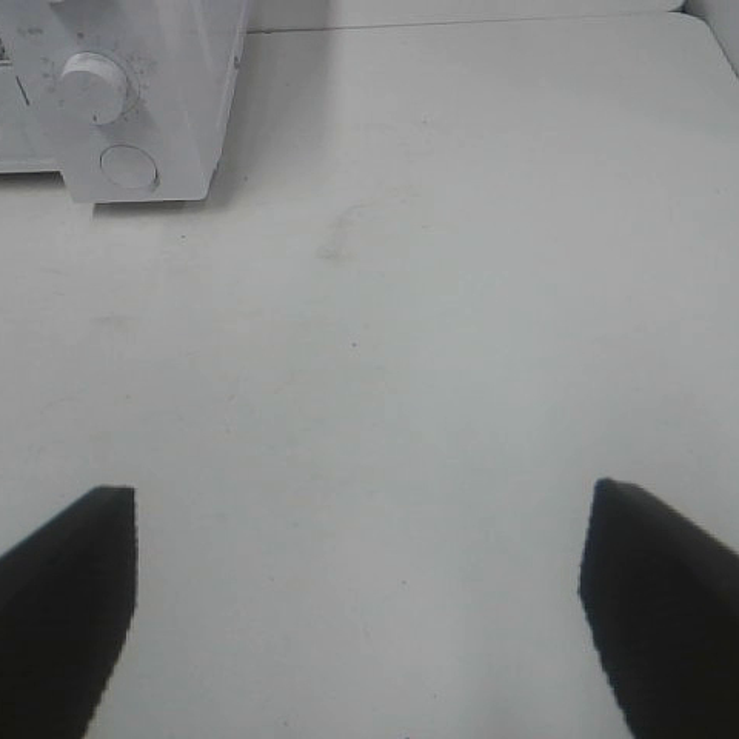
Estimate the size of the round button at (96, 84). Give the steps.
Actual size ≈ 3.7 cm
Opposite edges: (80, 117), (109, 59)
Apparent size = √((109 − 80)² + (117 − 59)²) = 65 px
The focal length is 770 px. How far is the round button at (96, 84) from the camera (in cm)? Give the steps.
Depth = focal length × actual size ÷ apparent size = 770 × 3.7 ÷ 65 = 43.8 cm
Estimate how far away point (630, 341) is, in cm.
44.8
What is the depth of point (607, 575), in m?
0.11
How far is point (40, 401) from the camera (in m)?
0.44
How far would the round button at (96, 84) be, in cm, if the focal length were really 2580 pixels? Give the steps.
Depth = focal length × actual size ÷ apparent size = 2580 × 3.7 ÷ 65 = 146.9 cm
